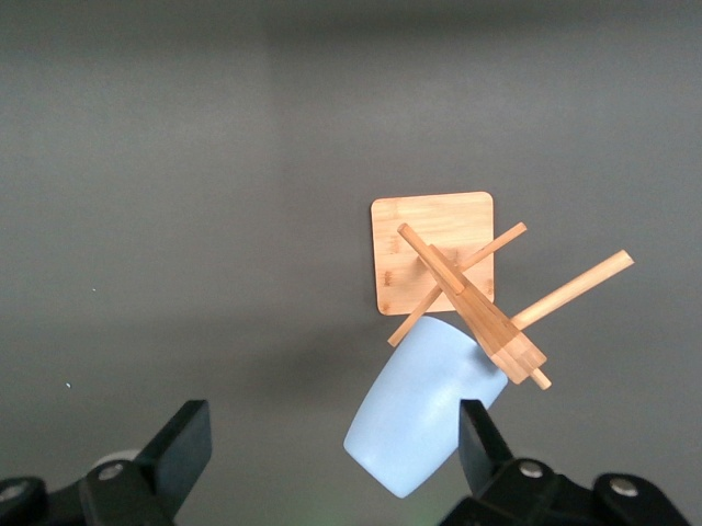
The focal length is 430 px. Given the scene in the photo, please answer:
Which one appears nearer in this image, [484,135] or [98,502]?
[98,502]

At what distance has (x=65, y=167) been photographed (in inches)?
22.35

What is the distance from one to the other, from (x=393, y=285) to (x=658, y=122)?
0.41m

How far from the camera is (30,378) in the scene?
0.63 metres

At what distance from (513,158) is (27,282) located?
0.70 m

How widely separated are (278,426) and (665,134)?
2.223 ft

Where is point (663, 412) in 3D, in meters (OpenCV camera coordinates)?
(0.466, 0.224, 0.634)

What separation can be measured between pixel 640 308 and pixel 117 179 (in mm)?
751

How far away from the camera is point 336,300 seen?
1.976ft

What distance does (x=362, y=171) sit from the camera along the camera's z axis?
1.856ft

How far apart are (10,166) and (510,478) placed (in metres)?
0.71

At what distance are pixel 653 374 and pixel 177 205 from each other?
0.73m

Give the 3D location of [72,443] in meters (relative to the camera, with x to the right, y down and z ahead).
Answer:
(-0.434, 0.276, 0.648)

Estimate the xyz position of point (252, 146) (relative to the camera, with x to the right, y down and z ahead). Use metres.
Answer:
(-0.134, -0.157, 0.560)

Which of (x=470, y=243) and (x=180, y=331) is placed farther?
(x=180, y=331)

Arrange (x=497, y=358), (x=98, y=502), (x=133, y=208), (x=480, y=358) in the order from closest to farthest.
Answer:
(x=98, y=502), (x=497, y=358), (x=480, y=358), (x=133, y=208)

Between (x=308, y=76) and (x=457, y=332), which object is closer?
(x=457, y=332)

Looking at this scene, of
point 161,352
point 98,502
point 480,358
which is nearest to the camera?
point 98,502

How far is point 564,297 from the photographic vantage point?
0.863 feet

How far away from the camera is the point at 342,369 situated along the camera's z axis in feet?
2.04

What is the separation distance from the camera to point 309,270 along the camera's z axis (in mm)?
594

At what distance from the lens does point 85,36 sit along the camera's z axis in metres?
0.54

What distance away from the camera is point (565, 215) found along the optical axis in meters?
0.58
